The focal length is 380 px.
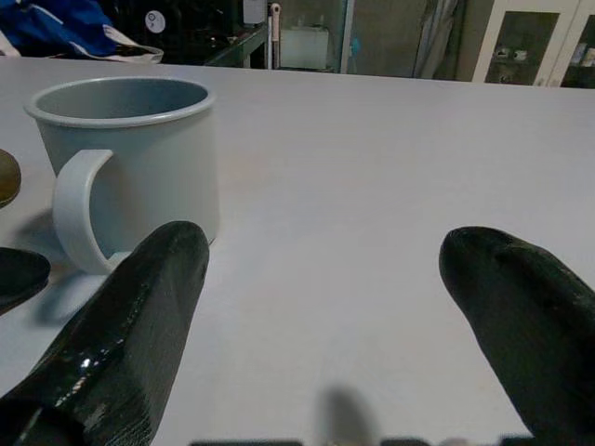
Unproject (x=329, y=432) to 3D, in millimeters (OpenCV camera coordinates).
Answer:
(10, 71, 126)

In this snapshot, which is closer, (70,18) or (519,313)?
(519,313)

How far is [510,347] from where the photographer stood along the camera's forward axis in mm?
78

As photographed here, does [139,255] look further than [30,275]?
No

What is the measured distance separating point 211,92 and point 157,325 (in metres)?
0.150

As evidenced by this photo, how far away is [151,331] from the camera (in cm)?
6.5

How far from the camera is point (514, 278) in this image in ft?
0.249

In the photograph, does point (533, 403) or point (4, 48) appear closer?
point (533, 403)

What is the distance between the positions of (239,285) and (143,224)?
0.175 ft

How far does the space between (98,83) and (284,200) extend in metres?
0.130

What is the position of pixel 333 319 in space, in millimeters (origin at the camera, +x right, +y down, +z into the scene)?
(15, 45, 169)

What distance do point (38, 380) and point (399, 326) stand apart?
14.1 centimetres

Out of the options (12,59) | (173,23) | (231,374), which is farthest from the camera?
(173,23)

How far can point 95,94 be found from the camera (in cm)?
20.5

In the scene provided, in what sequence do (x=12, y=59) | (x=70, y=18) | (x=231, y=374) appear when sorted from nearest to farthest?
(x=231, y=374), (x=12, y=59), (x=70, y=18)

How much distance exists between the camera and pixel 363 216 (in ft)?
0.809

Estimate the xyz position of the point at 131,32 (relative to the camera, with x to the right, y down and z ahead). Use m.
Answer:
(-0.412, -0.458, 0.916)

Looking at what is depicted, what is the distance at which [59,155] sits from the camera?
157 mm

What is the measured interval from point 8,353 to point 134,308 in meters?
0.127

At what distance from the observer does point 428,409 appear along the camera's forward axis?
13.3cm

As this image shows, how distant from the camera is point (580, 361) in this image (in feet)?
0.200

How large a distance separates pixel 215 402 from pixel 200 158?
0.352 feet

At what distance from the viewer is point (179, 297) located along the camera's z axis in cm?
8.1
